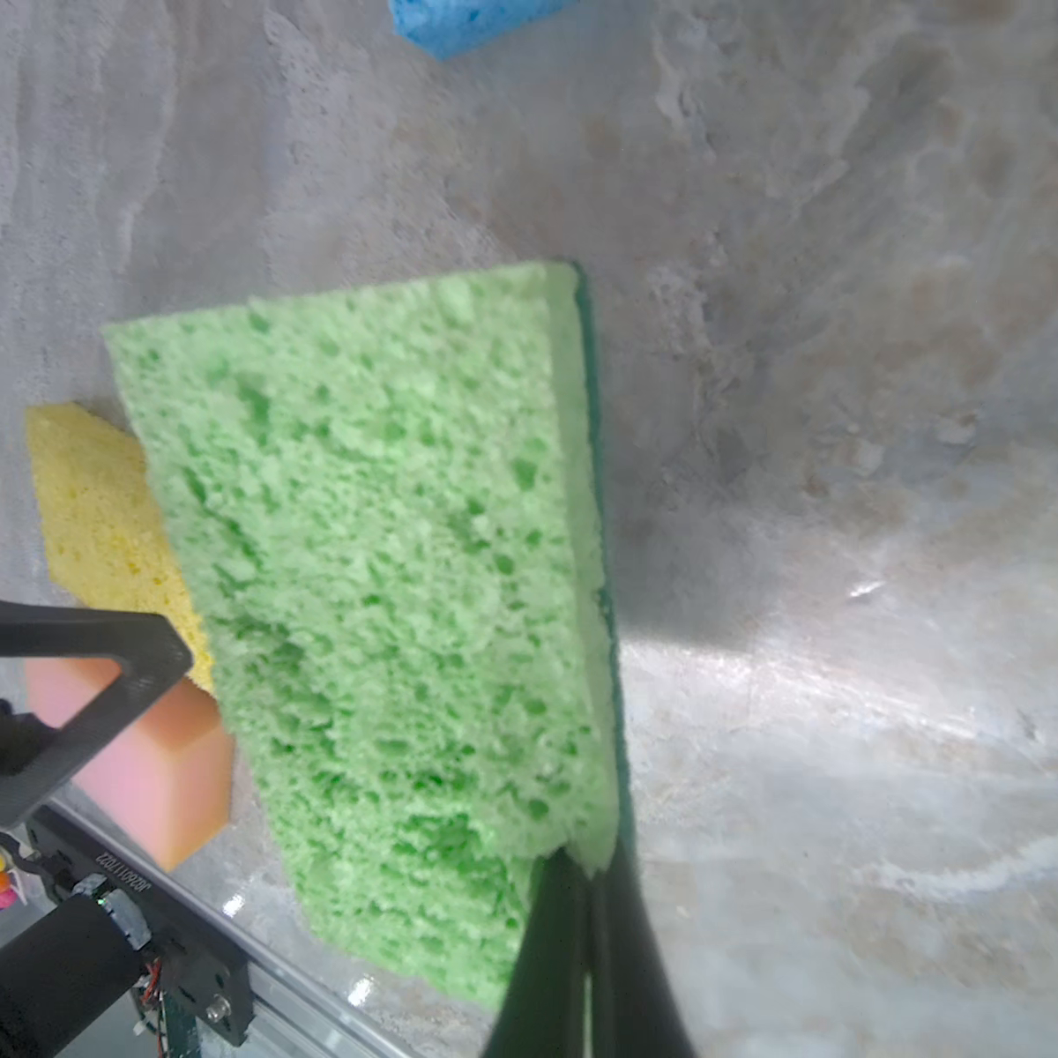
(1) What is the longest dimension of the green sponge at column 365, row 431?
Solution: 10.9 centimetres
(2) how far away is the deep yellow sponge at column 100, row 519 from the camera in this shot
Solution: 23.3 centimetres
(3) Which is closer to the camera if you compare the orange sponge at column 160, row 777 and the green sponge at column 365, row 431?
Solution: the green sponge
